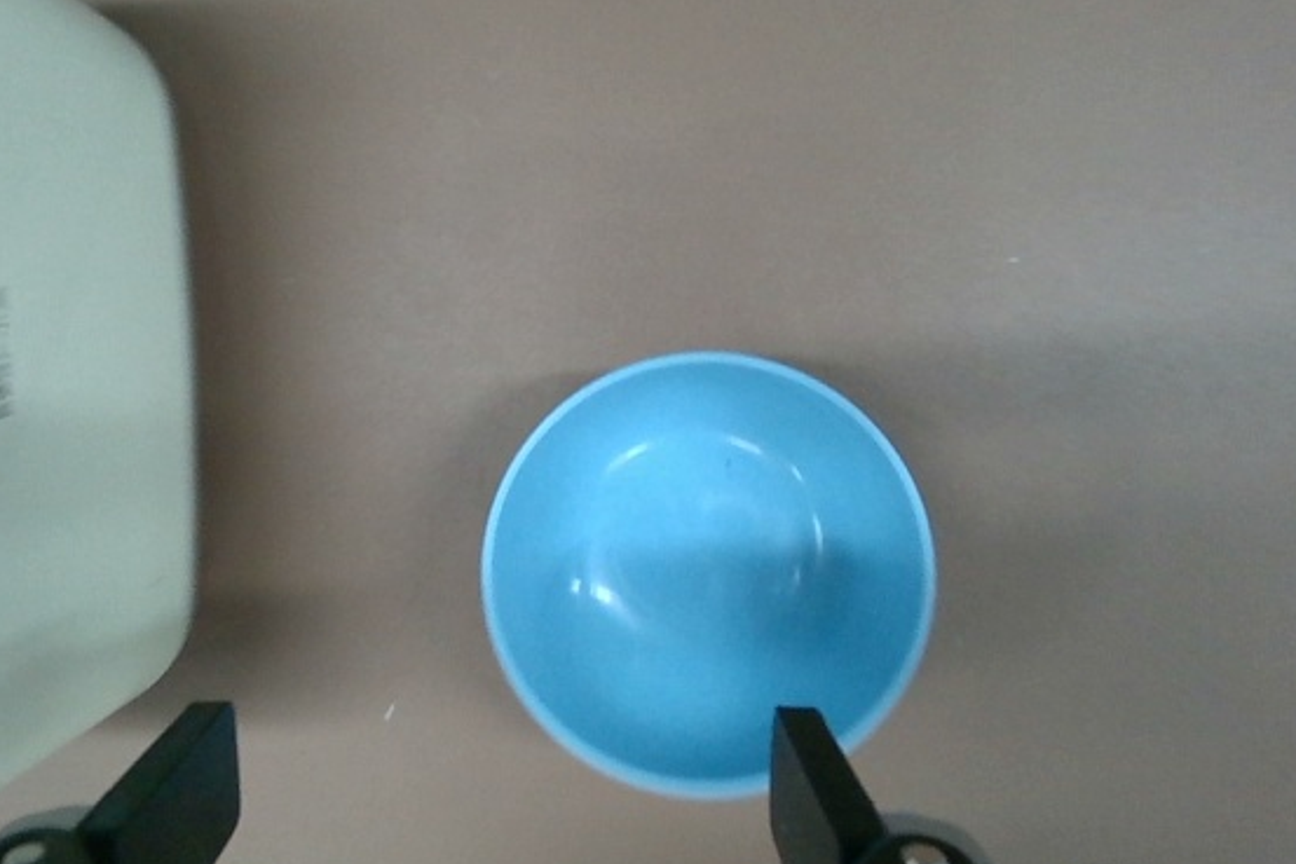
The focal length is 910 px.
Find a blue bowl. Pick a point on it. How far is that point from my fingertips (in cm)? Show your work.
Where the fingertips would meet: at (503, 760), depth ≈ 16.4 cm
Blue bowl: at (706, 558), depth ≈ 31.9 cm
Ahead = object depth - fingertip depth = 31.9 - 16.4 = 15.5 cm
Right of the fingertips ≈ 6.2 cm
Down from the fingertips ≈ -1.3 cm
Distance = sqrt(ahead^2 + right^2 + down^2) = sqrt(15.5^2 + 6.2^2 + (-1.3)^2) = 16.7 cm
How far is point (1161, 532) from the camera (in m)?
0.320
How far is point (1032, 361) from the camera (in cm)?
32.0
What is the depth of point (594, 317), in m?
0.329
